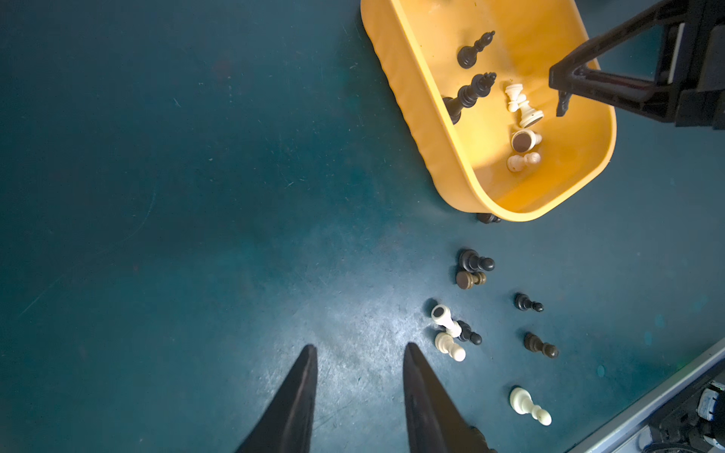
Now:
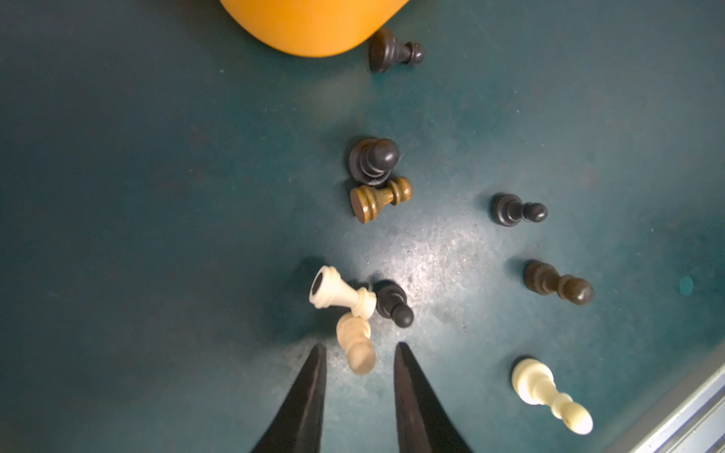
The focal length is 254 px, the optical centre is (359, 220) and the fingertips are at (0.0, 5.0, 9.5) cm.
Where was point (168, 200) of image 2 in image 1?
[382, 251]
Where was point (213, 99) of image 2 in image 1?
[411, 212]
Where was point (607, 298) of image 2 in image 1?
[561, 365]
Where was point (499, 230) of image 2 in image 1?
[516, 312]
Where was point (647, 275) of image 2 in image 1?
[582, 358]
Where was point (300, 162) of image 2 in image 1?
[438, 251]
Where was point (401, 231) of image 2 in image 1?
[474, 298]
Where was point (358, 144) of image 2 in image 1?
[467, 252]
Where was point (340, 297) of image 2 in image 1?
[446, 322]
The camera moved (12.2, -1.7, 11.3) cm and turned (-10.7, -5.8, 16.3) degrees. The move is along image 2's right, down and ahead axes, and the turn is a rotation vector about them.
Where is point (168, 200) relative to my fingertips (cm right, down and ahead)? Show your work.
Match in image 1: (382, 251)
Lens distortion: small
Without the rotation = (382, 251) rotated by (10.7, 5.8, -16.3) degrees = (409, 193)
Disparity in x = 409 - 168 = 241 px
Pixels from centre = 409 - 359 = 50 px
Depth = (focal length * move right - pixels from centre * move ahead) / disparity = (254 * 12.2 - 50 * 11.3) / 241 = (3098.8 - 565) / 241 = 2533.8 / 241 = 10.5 cm
Right of the camera = (x - centre x) * depth / focal length = (168 - 359) * 10.5 / 254 = -7.9 cm
Down from the camera = (y - centre y) * depth / focal length = (200 - 220) * 10.5 / 254 = -0.8 cm
From the fingertips = (right, down, depth) - fingertips = (-7.9, -0.8, 10.5) - (0.0, 5.0, 9.5) = (-7.9, -5.8, 1.0) cm
Between the fingers? no
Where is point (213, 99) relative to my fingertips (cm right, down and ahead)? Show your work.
Match in image 1: (411, 212)
Lens distortion: small
Without the rotation = (411, 212) rotated by (10.7, 5.8, -16.3) degrees = (429, 144)
Disparity in x = 429 - 213 = 216 px
Pixels from centre = 429 - 359 = 70 px
Depth = (focal length * move right - pixels from centre * move ahead) / disparity = (254 * 12.2 - 70 * 11.3) / 216 = (3098.8 - 791) / 216 = 2307.8 / 216 = 10.7 cm
Right of the camera ≈ -6.2 cm
Down from the camera ≈ -4.8 cm
From the fingertips = (right, down, depth) - fingertips = (-6.2, -4.8, 10.7) - (0.0, 5.0, 9.5) = (-6.2, -9.8, 1.2) cm
Between the fingers? no
